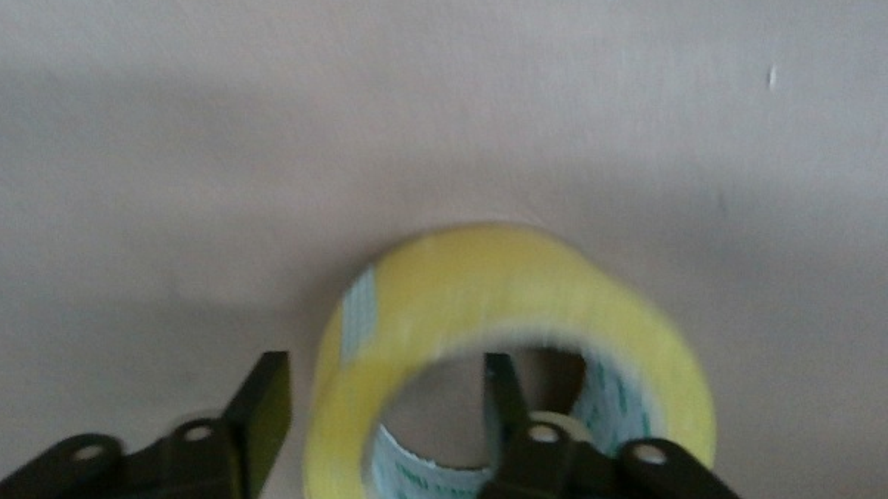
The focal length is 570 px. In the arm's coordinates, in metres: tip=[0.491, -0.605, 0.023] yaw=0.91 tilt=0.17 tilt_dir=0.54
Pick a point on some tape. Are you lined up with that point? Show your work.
Tape: at (460, 291)
Where the gripper would land: (384, 404)
Offset right in the image ≈ 0.018 m
Offset up in the image ≈ 0.039 m
Image right, in the arm's axes = (cos(yaw), sin(yaw)) = (cos(0.91), sin(0.91)) = (0.614, 0.790)
Image up, in the arm's axes = (-sin(yaw), cos(yaw)) = (-0.790, 0.614)
Move = offset right × image right + offset up × image up = 0.018 × (0.614, 0.790) + 0.039 × (-0.790, 0.614) = (-0.020, 0.038) m
New position = tip + move = (0.491, -0.605) + (-0.020, 0.038) = (0.471, -0.567) m
Distance to move = √((-0.020)² + 0.038²) = 0.043 m
Lined up (within 0.02 m)? 0.043 ≥ 0.02, so no
